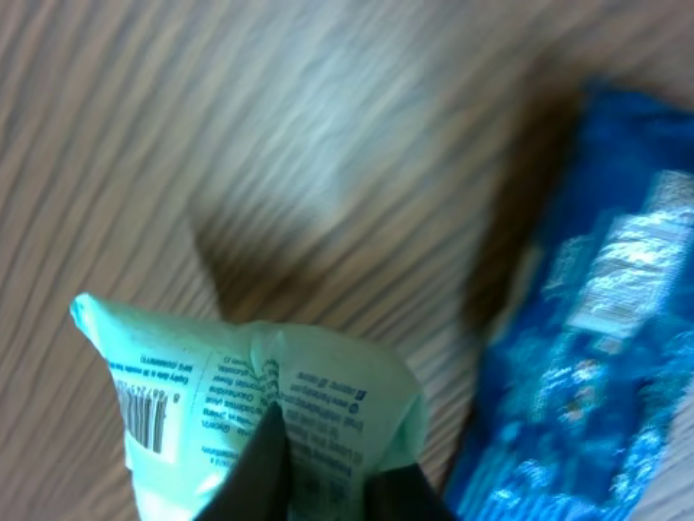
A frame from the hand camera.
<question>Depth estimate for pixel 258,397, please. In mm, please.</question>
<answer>84</answer>
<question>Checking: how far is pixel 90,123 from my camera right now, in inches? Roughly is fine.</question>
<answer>7</answer>
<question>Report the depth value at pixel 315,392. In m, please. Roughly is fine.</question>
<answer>0.08</answer>
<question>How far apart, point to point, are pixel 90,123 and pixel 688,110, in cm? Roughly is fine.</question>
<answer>20</answer>
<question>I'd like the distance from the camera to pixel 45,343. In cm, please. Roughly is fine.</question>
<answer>20</answer>
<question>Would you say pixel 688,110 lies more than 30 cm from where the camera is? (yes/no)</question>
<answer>No.</answer>
